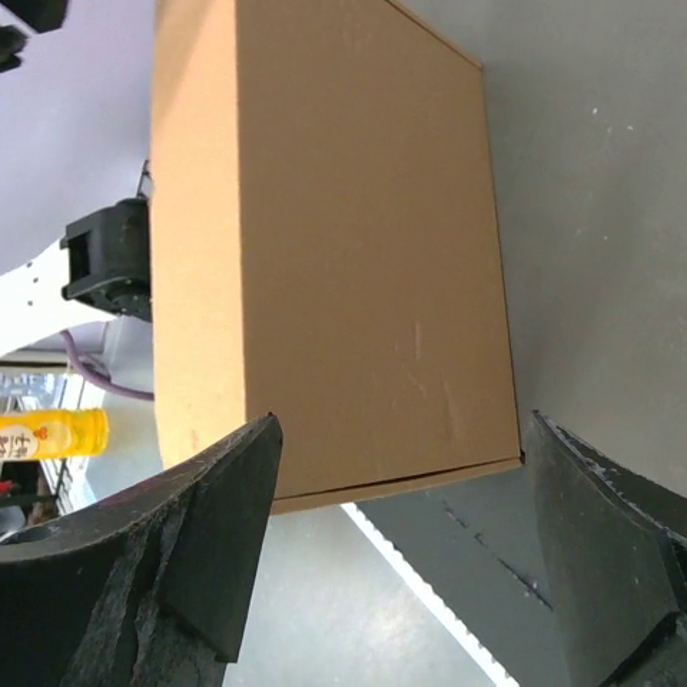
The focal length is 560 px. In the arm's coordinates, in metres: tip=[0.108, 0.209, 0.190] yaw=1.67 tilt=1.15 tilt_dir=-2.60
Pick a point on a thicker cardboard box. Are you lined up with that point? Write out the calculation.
Thicker cardboard box: at (328, 296)
Where the gripper would land, going straight down: (653, 415)
Gap right in the picture ≈ -0.083 m
Gap up in the picture ≈ 0.049 m
Picture right, in the arm's axes = (cos(yaw), sin(yaw)) = (cos(1.67), sin(1.67)) = (-0.099, 0.995)
Picture up, in the arm's axes = (-sin(yaw), cos(yaw)) = (-0.995, -0.099)
Move = gap right × picture right + gap up × picture up = -0.083 × (-0.099, 0.995) + 0.049 × (-0.995, -0.099) = (-0.041, -0.087) m
Target = tip + move = (0.108, 0.209) + (-0.041, -0.087) = (0.067, 0.122) m
Length of the move = √((-0.041)² + (-0.087)²) = 0.096 m
Lined up (within 0.02 m)? 0.096 ≥ 0.02, so no
